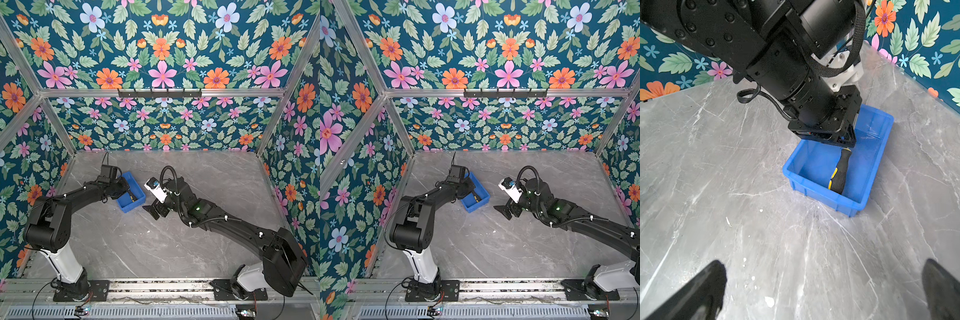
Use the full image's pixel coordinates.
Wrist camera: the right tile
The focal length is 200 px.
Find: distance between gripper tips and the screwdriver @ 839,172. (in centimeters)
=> 23.9 centimeters
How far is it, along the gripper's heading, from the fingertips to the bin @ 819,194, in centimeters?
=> 16.8 centimeters
